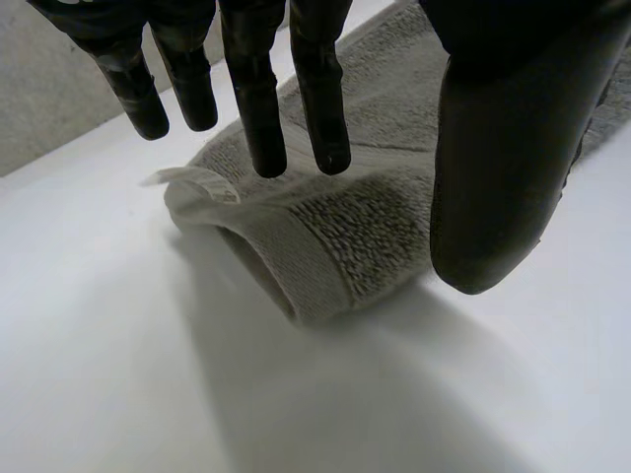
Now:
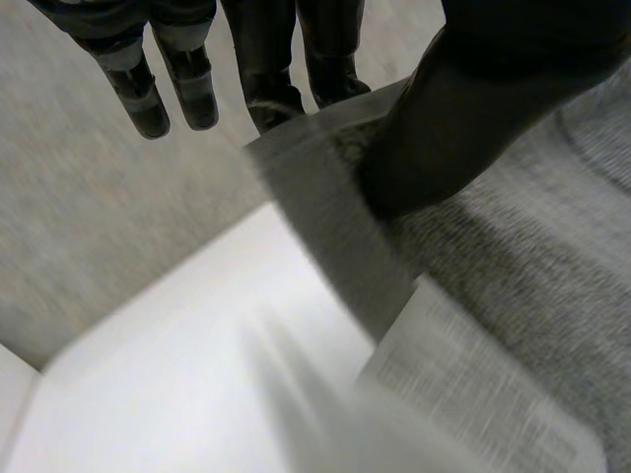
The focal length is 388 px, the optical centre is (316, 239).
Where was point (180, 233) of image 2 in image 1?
[64, 106]
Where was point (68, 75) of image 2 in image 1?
out of view
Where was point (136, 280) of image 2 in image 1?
[6, 155]
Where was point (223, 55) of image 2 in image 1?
out of view
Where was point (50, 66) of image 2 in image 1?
out of view
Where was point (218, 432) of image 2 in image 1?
[50, 274]
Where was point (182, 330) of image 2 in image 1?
[44, 194]
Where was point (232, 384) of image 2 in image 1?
[80, 233]
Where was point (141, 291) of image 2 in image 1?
[13, 169]
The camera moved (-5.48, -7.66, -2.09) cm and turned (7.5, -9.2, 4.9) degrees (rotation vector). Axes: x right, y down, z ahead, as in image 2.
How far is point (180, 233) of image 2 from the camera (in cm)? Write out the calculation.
In image 1: (64, 106)
Lens distortion: small
With the camera's turn undone = (64, 106) rotated by (-7.5, 9.2, -4.9) degrees = (144, 186)
Disparity in y = 186 - 233 = -47 px
Pixels from centre = 186 - 239 = -53 px
Depth = (focal length * move down - pixels from centre * move ahead) / disparity = (388 * (-7.66) - (-53) * (-2.09)) / (-47) = (-2972.08 - 110.77) / (-47) = -3082.85 / (-47) = 65.6 cm
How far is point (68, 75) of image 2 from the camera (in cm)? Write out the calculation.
In image 1: out of view, so can't triangulate
Depth ≈ 52.5 cm
